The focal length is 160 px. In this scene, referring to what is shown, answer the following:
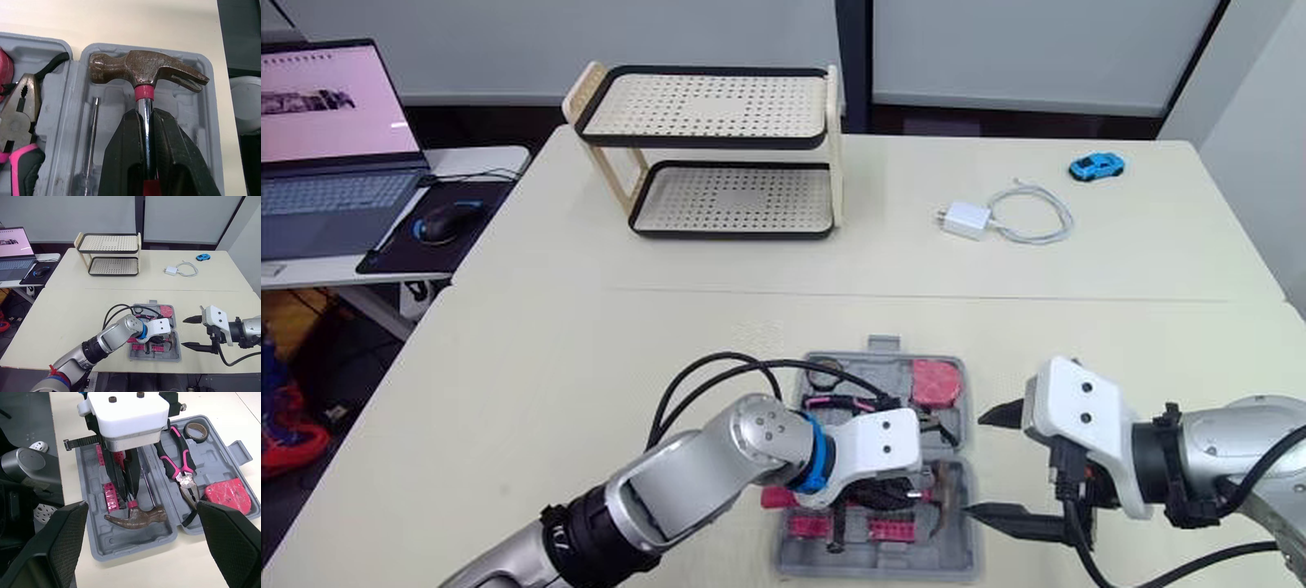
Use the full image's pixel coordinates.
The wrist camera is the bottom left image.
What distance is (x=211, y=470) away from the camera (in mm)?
257

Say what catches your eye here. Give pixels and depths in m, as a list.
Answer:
- red tape measure (226, 496): 0.228 m
- tape roll (195, 431): 0.289 m
- pink-handled pliers (185, 479): 0.246 m

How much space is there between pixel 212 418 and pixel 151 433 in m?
0.26

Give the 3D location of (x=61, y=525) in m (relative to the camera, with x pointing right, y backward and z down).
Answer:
(-0.029, -0.066, 0.014)

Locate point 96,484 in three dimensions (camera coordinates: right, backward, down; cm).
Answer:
(-5.6, -25.4, -1.0)

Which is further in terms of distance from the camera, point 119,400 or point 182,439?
point 182,439

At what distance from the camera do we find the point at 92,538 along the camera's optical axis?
21.6cm

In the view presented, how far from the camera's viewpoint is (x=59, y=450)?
0.29 m

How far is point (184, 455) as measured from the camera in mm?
259

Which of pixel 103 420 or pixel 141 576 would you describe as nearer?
pixel 103 420

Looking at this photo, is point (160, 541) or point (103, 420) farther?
point (160, 541)

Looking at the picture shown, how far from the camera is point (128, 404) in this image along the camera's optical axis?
10.3 centimetres

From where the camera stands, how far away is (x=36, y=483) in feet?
1.18

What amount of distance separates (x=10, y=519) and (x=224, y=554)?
326 millimetres

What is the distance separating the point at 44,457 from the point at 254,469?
439 millimetres

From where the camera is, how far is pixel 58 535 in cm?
6.1

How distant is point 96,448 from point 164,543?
190 millimetres

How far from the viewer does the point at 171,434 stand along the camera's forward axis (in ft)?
0.93
